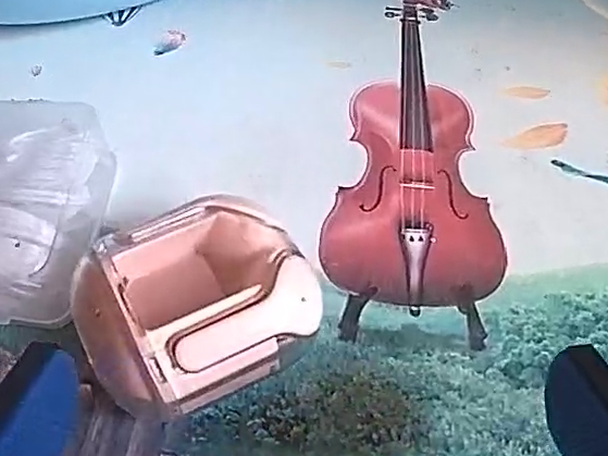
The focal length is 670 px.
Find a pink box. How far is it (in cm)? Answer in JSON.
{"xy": [194, 317], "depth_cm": 12.1}
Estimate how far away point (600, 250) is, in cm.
16.3
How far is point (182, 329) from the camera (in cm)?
11.9
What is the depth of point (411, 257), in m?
0.162
